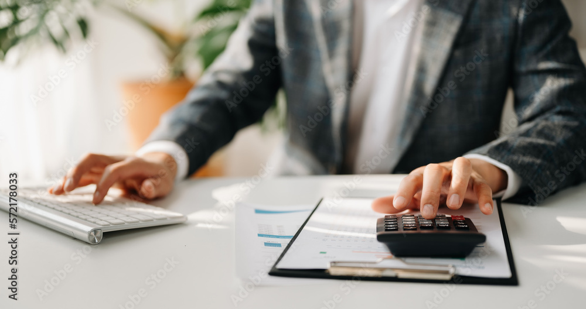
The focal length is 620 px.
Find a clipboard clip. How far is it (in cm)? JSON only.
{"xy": [394, 270], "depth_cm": 56.3}
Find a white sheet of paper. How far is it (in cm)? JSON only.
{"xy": [361, 241], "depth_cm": 62.9}
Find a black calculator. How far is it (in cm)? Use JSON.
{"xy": [428, 235], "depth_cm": 57.3}
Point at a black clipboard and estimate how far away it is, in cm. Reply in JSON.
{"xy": [418, 270], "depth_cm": 55.9}
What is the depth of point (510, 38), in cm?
102.3
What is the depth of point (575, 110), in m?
0.899
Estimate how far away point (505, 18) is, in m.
1.019
